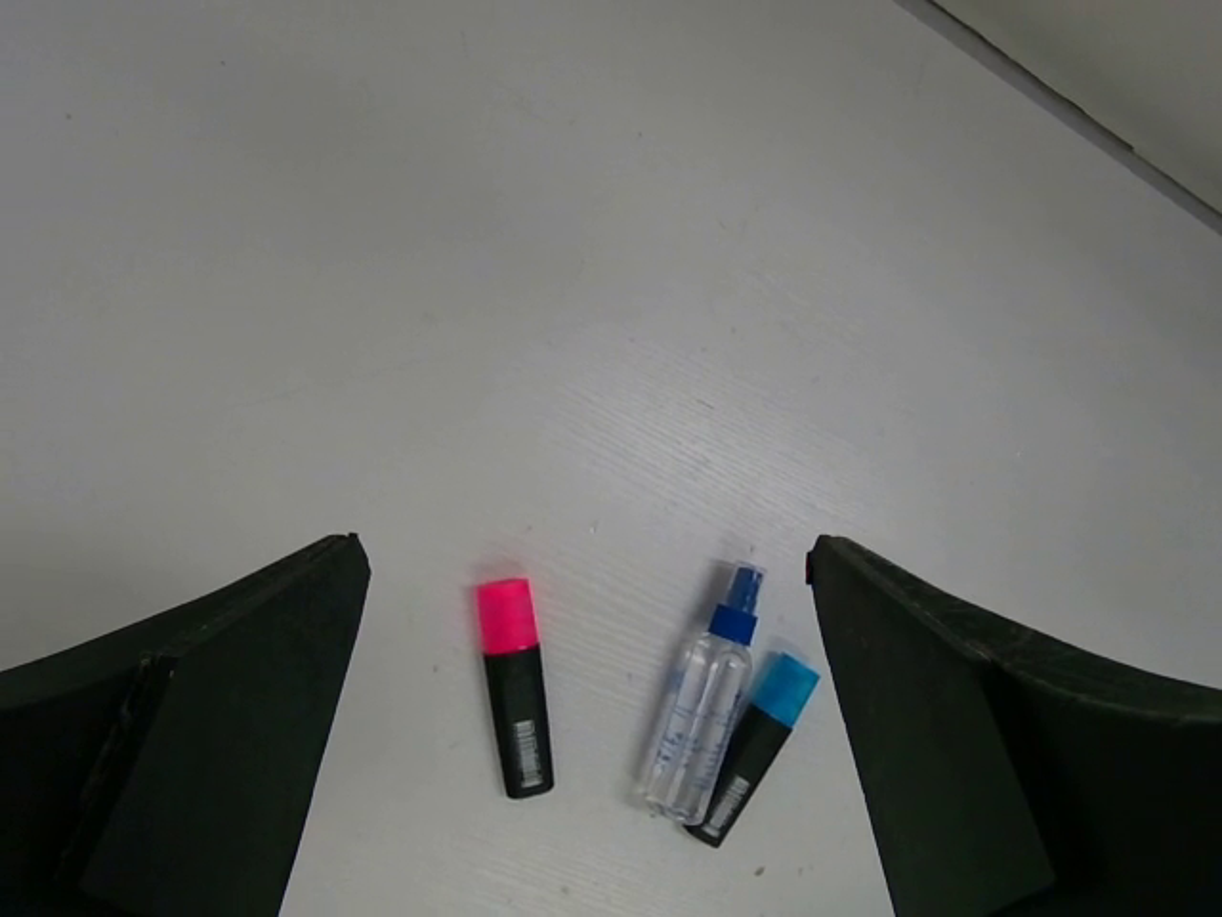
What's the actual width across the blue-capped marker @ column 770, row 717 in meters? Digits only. 0.024
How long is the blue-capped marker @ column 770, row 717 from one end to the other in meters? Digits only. 0.104
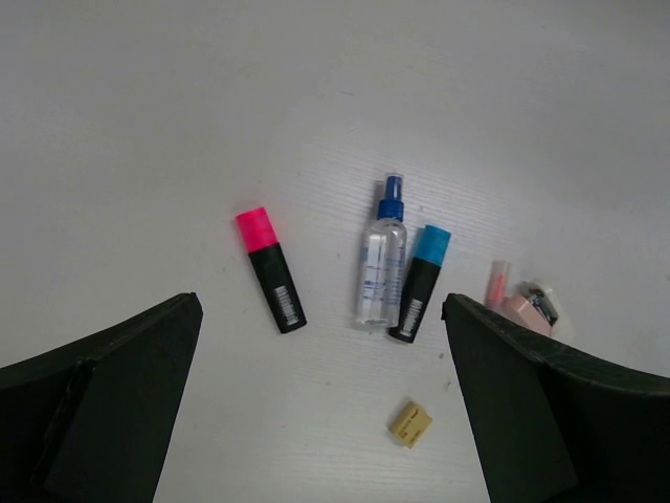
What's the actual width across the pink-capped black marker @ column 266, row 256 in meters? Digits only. 0.025
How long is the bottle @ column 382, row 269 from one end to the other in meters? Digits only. 0.132
